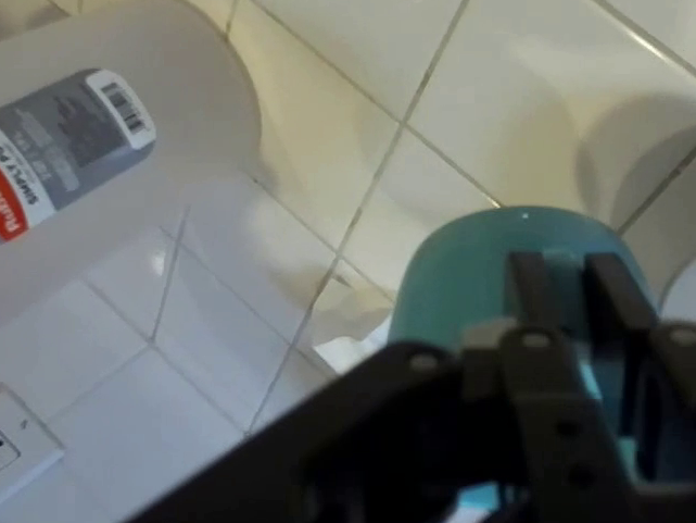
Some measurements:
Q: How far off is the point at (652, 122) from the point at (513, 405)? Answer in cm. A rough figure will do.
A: About 23 cm
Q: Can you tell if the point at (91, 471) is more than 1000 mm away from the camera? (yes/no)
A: No
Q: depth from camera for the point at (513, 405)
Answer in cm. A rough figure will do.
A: About 10 cm
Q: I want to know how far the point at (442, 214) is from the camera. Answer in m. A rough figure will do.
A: About 0.40 m
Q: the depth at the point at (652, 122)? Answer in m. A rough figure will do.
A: About 0.30 m
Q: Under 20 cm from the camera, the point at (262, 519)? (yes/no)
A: Yes
